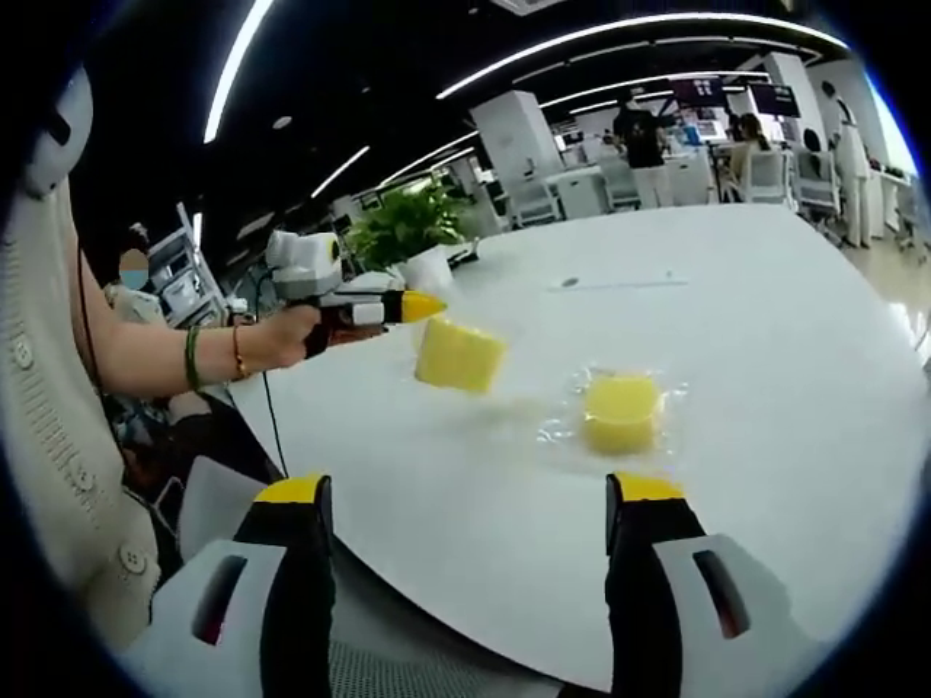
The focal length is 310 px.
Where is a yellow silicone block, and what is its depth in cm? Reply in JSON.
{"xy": [460, 356], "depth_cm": 33.8}
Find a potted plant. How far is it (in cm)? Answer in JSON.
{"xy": [405, 233], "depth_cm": 73.1}
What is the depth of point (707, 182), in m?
1.997
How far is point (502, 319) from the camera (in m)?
0.592
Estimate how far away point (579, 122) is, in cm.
488.5
